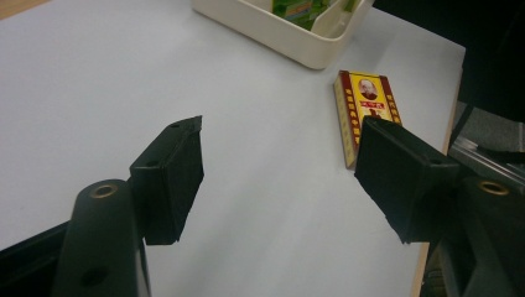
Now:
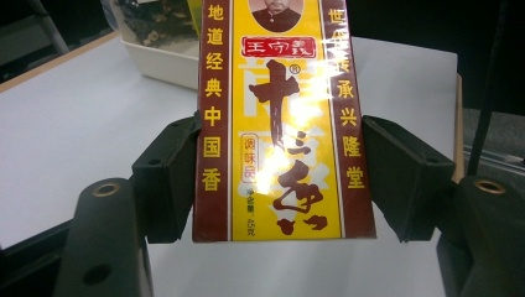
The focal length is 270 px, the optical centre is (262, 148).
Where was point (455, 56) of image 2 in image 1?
[463, 50]
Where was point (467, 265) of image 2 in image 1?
on the gripper
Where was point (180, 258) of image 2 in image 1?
[250, 174]
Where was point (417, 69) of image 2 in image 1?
[432, 57]
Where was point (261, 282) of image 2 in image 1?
[309, 197]
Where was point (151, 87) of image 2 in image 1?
[203, 25]
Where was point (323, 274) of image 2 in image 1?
[350, 198]
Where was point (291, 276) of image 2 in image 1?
[329, 196]
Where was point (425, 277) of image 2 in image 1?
hidden
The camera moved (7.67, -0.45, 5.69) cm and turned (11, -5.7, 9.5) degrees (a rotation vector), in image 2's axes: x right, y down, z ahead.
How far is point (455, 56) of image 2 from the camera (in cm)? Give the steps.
In image 1: (463, 50)
Lens distortion: small
Without the rotation = (463, 50) rotated by (-11, 5.7, -9.5) degrees = (478, 66)
Parallax in x = 478 - 455 = 23 px
Pixels from centre = 478 - 262 = 216 px
Depth = (focal length * move right - pixels from centre * move ahead) / parallax = (270 * 7.67 - 216 * 5.69) / 23 = (2070.9 - 1229.04) / 23 = 841.86 / 23 = 36.6 cm
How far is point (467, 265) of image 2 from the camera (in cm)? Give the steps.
In image 1: it moves with the camera, so can't triangulate
Estimated depth ~ 5.8 cm
